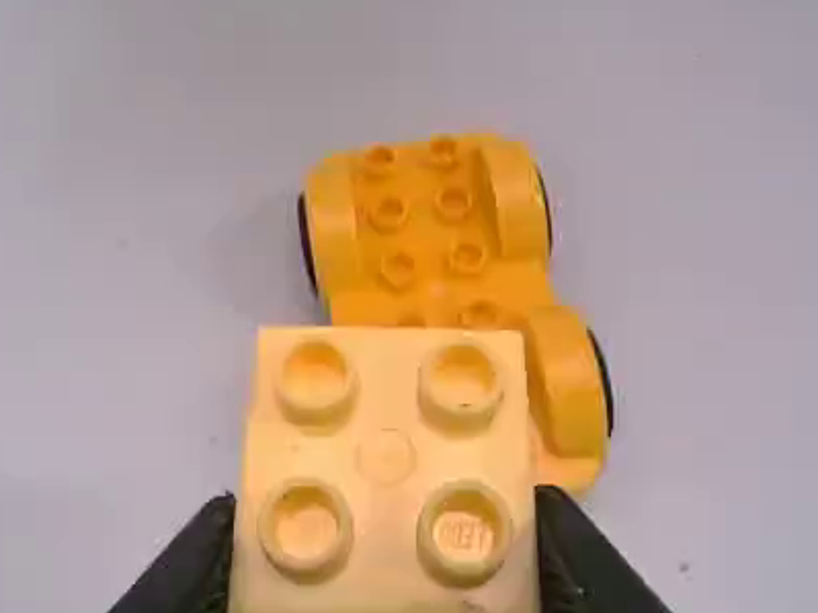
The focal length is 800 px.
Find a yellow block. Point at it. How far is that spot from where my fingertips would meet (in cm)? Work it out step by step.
Where the fingertips would meet: pixel (386, 538), depth ≈ 9.5 cm
Yellow block: pixel (386, 548), depth ≈ 8.3 cm
Ahead = object depth - fingertip depth = 8.3 - 9.5 = -1.2 cm
Right of the fingertips ≈ 0.0 cm
Down from the fingertips ≈ -0.3 cm
Straight-line distance = √(ahead² + right² + down²) = √((-1.2)² + 0.0² + (-0.3)²) = 1.2 cm
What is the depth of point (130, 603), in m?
0.067
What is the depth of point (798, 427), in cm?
18.2
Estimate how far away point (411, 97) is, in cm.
24.3
